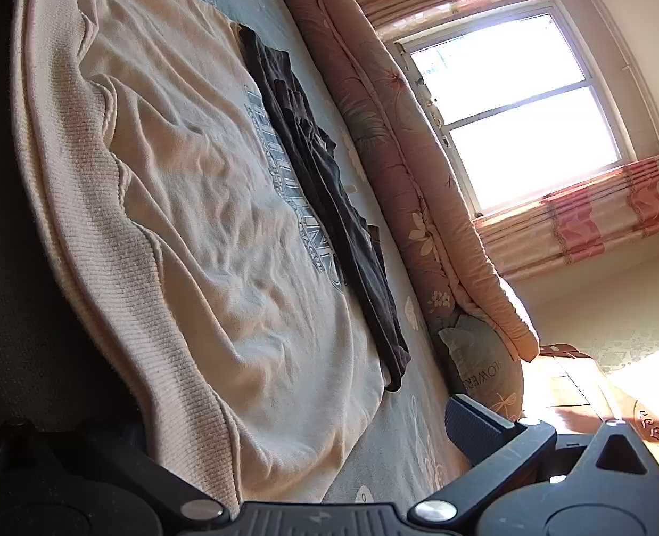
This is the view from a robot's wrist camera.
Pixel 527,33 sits 2.33 m from the camera.
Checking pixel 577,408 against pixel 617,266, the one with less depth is pixel 577,408.
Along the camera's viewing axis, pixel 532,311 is 2.50 m out.
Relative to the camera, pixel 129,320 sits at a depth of 0.10 m.
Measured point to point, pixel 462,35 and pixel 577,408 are 2.56 m apart.
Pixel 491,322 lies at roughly 1.06 m from the camera.
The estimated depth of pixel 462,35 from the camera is 2.44 m.
